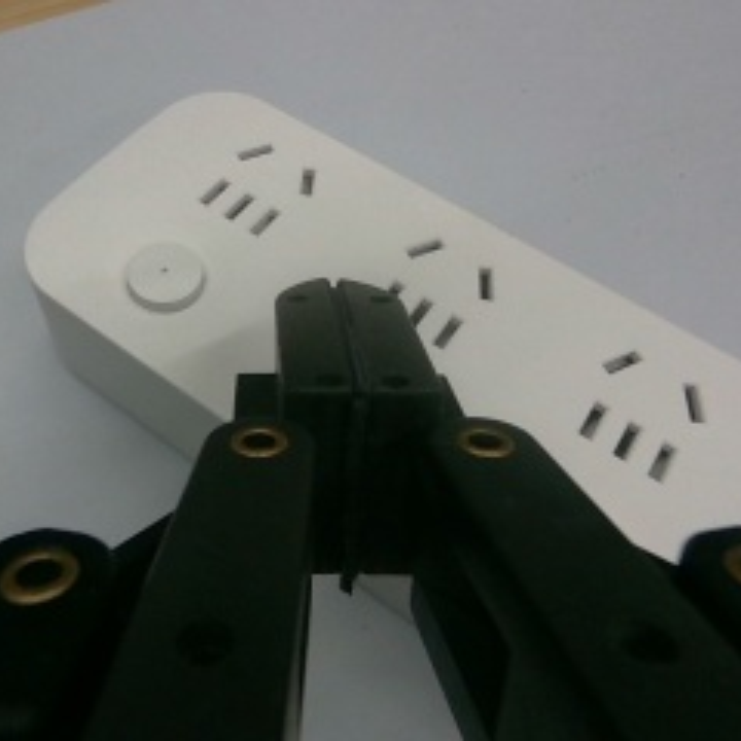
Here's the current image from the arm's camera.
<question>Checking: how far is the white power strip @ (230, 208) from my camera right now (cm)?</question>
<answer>Around 13.6 centimetres</answer>
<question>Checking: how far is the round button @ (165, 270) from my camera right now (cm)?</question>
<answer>Around 12.6 centimetres</answer>
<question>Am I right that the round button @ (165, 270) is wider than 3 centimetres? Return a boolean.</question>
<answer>False</answer>
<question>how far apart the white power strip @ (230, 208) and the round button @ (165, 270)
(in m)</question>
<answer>Around 0.021 metres</answer>
